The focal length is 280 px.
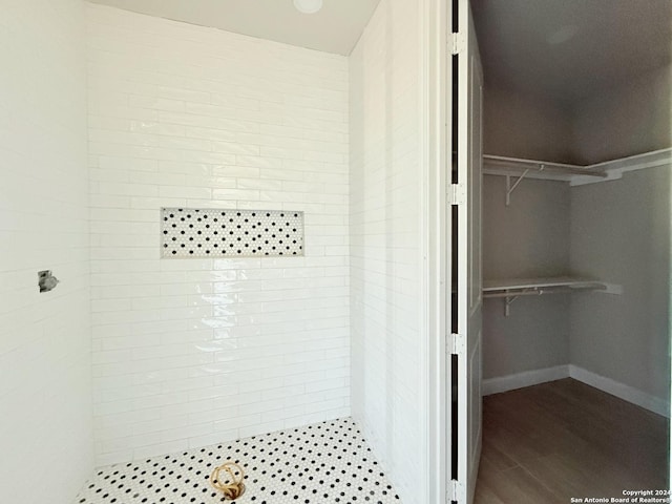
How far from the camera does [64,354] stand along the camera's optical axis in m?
1.36

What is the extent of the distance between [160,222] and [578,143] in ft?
11.7

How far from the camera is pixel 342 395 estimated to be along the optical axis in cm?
212

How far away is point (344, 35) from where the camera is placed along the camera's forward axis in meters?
1.84

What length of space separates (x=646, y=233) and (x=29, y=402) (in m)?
3.67

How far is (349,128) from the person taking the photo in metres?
2.07

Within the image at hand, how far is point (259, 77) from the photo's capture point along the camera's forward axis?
1.89 metres

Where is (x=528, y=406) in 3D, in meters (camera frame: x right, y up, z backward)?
(1.54, -1.24, -2.21)

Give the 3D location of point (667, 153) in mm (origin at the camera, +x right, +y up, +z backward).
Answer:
(1962, 582, -1637)

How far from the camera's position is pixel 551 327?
8.64 feet

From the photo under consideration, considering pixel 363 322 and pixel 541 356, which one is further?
pixel 541 356

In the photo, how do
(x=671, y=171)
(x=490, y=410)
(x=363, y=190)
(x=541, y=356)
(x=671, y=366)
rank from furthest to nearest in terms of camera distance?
(x=541, y=356) > (x=490, y=410) > (x=363, y=190) > (x=671, y=171) > (x=671, y=366)

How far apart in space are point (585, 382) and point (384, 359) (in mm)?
2291

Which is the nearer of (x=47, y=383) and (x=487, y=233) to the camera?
(x=47, y=383)

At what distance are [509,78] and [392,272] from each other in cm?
200

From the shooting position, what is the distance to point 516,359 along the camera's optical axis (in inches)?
99.3

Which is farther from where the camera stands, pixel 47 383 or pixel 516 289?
pixel 516 289

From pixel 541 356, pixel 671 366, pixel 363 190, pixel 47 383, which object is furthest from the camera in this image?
pixel 541 356

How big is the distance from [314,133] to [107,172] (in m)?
1.31

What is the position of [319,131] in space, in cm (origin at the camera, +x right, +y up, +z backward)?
(-12, 88, -202)

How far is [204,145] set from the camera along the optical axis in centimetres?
178

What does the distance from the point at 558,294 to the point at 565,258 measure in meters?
0.35

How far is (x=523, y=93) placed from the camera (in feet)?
7.93
